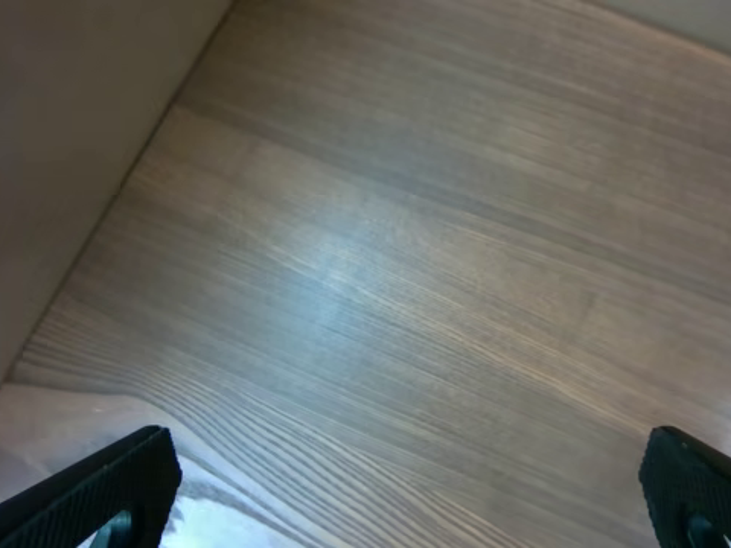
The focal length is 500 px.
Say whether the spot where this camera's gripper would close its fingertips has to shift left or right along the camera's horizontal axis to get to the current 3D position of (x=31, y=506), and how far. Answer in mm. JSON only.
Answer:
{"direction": "left", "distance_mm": 51}

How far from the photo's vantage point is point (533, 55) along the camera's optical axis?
1.604ft

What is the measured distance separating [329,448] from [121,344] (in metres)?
0.226

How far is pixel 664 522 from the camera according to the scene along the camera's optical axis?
8.3 cm

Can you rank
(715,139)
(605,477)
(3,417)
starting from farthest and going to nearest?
(3,417)
(715,139)
(605,477)

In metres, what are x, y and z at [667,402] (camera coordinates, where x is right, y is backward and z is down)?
(0.264, -0.405, 0.113)

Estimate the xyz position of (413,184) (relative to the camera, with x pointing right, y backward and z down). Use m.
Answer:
(0.048, -0.482, -0.087)

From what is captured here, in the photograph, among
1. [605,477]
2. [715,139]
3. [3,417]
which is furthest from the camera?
[3,417]

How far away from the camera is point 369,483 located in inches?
17.09

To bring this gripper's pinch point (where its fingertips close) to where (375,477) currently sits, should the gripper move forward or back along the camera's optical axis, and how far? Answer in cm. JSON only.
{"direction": "forward", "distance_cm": 34.0}

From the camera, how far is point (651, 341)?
0.417 meters

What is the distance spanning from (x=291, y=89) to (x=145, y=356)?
30.4 cm

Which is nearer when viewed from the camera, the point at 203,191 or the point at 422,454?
the point at 422,454

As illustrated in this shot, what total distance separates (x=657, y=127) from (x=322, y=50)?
349 millimetres

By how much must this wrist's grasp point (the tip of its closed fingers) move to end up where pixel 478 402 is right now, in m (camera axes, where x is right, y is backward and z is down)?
(0.093, -0.337, 0.080)

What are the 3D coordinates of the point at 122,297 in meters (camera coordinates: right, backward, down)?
(-0.235, -0.507, 0.023)

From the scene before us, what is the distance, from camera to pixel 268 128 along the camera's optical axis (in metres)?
0.519

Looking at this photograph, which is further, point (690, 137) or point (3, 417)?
point (3, 417)

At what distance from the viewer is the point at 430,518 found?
0.420 metres

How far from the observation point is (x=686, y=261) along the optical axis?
0.426 meters

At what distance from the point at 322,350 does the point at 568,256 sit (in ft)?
0.805

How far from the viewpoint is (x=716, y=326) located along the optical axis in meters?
0.410

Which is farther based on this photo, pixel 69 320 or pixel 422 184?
pixel 69 320

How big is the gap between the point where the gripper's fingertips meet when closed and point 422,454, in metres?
0.361

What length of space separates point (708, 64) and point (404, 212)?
339mm

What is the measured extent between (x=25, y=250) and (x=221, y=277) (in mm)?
165

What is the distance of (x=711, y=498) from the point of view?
0.227 feet
